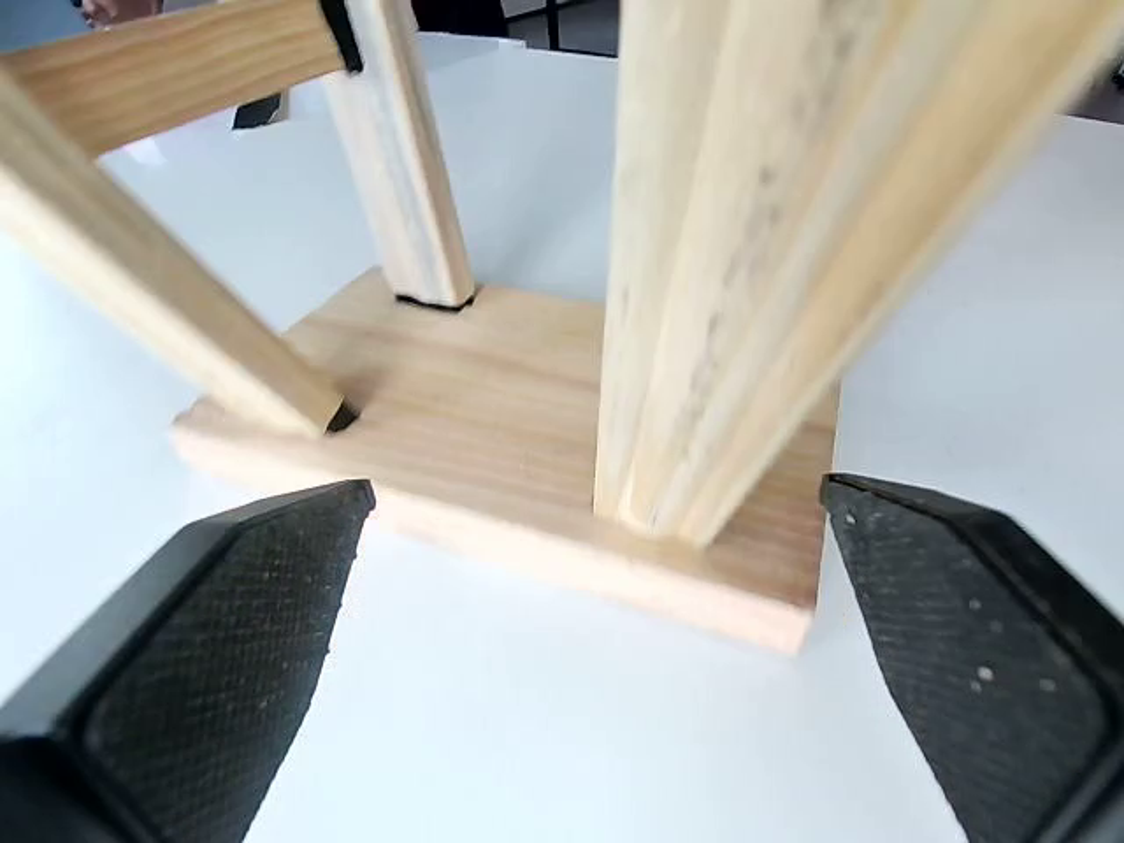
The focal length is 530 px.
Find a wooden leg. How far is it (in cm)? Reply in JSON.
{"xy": [380, 104], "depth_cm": 19.4}
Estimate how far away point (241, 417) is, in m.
0.21
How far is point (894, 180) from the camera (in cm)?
7.3
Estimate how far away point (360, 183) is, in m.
0.22
